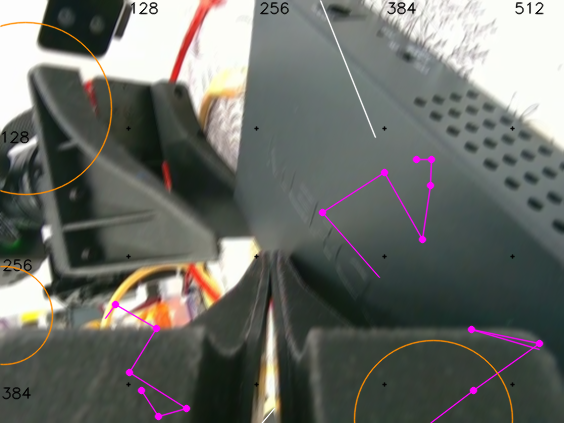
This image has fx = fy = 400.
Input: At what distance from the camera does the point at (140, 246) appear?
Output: about 18.4 cm
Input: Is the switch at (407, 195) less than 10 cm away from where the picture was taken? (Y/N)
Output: Y
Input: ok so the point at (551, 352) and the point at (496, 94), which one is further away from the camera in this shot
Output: the point at (496, 94)
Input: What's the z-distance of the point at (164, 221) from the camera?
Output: about 17.5 cm
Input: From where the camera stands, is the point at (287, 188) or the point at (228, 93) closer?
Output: the point at (287, 188)
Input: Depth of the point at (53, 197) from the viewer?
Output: about 18.4 cm
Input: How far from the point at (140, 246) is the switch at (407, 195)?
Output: about 13.8 cm
